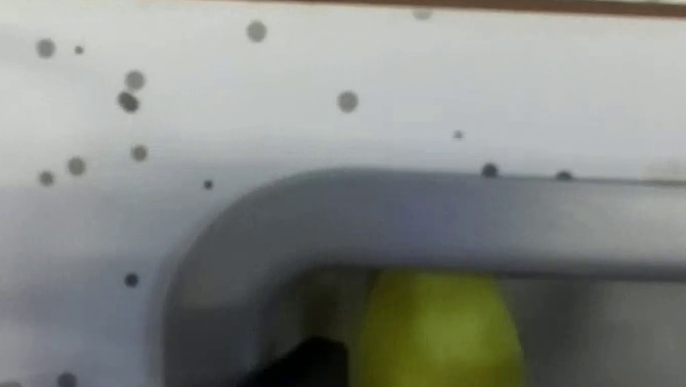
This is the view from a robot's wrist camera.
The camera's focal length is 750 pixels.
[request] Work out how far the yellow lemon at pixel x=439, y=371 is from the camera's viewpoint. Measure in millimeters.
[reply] About 139 mm.
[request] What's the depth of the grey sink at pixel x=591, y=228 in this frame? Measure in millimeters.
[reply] About 118 mm.
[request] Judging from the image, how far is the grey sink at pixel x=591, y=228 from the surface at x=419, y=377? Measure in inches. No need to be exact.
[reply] About 2 in.
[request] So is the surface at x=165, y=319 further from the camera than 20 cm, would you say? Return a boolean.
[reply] False
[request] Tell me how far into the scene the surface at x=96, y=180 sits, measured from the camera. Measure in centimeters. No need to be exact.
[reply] About 12 cm.
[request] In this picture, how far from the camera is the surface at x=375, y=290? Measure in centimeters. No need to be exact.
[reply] About 15 cm.
